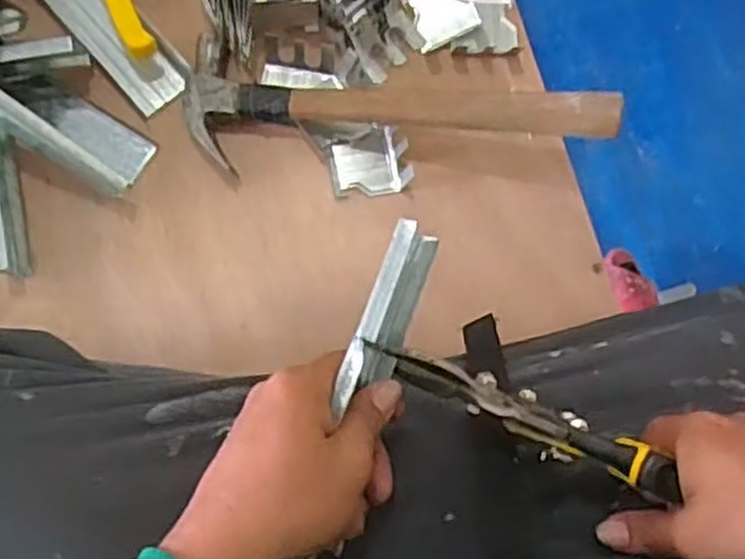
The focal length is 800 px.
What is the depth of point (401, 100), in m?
0.564
